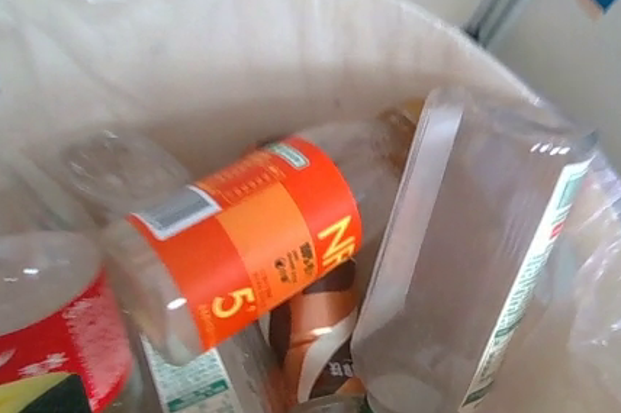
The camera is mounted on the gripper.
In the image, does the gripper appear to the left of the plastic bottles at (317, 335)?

No.

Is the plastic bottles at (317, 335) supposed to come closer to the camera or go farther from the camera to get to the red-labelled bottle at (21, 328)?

Closer.

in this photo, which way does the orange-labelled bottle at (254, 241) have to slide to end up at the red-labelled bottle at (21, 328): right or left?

Left.

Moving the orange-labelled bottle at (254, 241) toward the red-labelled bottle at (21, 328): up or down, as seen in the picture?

Down.

